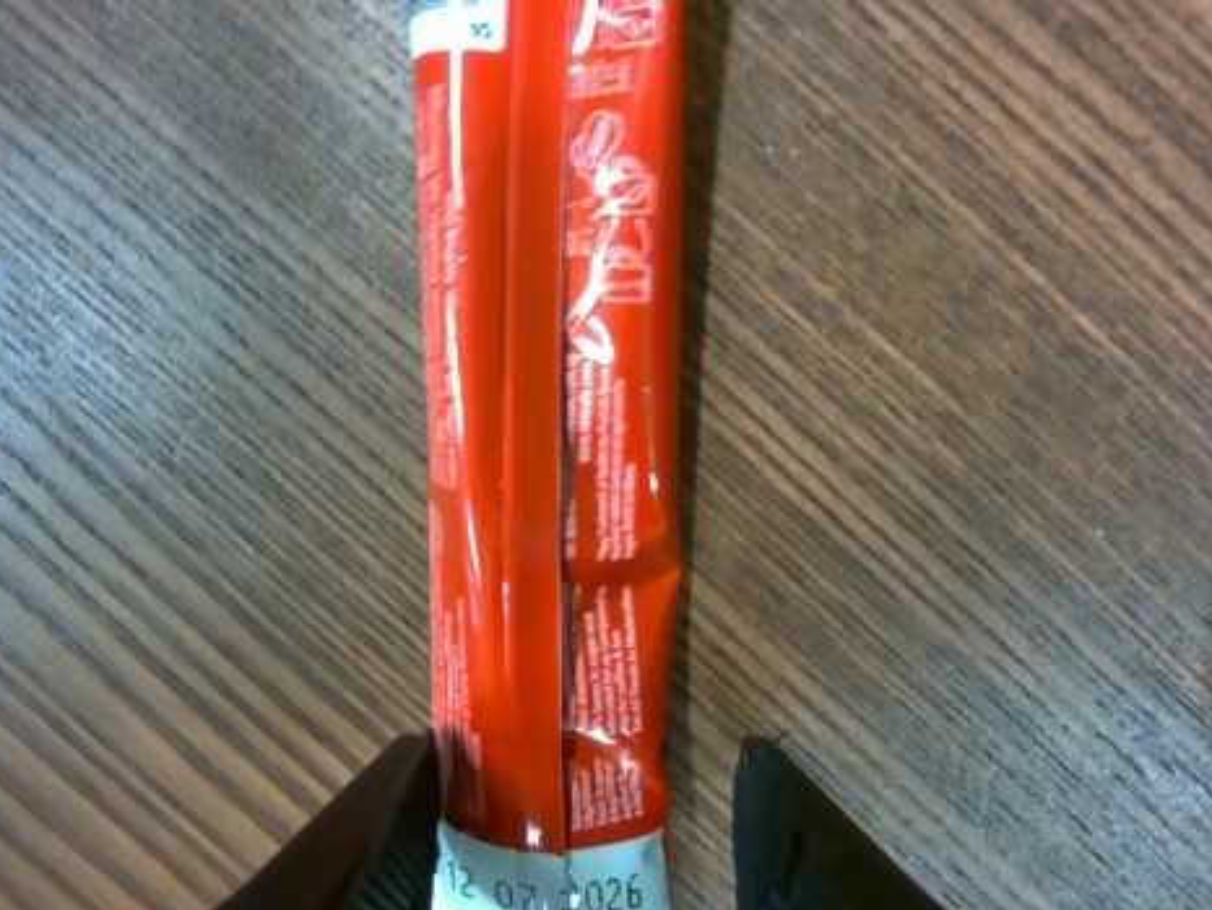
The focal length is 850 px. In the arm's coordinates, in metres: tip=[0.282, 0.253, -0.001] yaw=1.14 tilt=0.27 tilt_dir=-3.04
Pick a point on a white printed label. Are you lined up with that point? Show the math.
White printed label: pixel (508, 893)
Going straight down, the gripper lands at: (583, 775)
Gap right in the image: about -0.008 m
Gap up in the image: about -0.011 m
Image right, in the arm's axes = (cos(yaw), sin(yaw)) = (cos(1.14), sin(1.14)) = (0.418, 0.909)
Image up, in the arm's axes = (-sin(yaw), cos(yaw)) = (-0.909, 0.418)
Move = gap right * image right + gap up * image up = -0.008 * (0.418, 0.909) + (-0.011) * (-0.909, 0.418) = (0.007, -0.012) m
Target = tip + move = (0.282, 0.253) + (0.007, -0.012) = (0.289, 0.241) m
Length of the move = sqrt(0.007^2 + (-0.012)^2) = 0.014 m
Lined up (within 0.02 m)? 0.014 < 0.02, so yes
